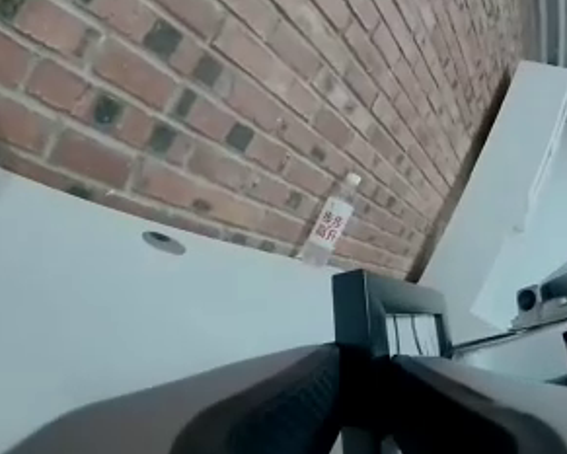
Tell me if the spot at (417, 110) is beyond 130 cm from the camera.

no

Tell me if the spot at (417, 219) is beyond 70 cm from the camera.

yes

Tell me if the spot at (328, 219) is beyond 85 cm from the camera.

no

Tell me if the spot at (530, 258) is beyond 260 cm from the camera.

no

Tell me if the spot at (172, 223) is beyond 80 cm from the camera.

no

